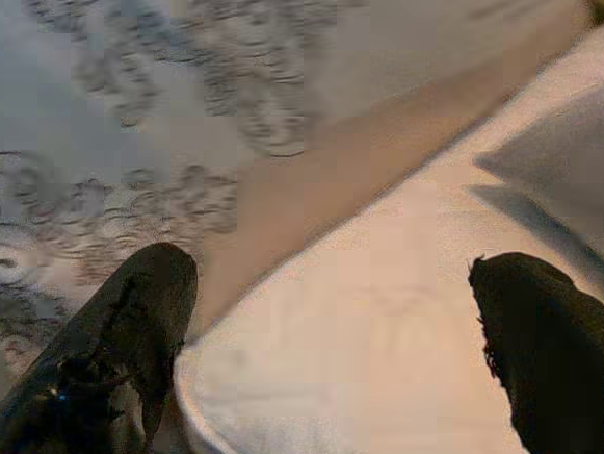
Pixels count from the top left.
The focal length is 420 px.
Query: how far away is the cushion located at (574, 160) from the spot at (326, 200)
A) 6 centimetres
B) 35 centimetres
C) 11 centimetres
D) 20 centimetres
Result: D
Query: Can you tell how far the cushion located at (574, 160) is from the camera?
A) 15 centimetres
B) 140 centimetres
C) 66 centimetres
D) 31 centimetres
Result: D
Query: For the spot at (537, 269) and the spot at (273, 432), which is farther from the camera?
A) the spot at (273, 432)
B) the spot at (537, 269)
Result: A
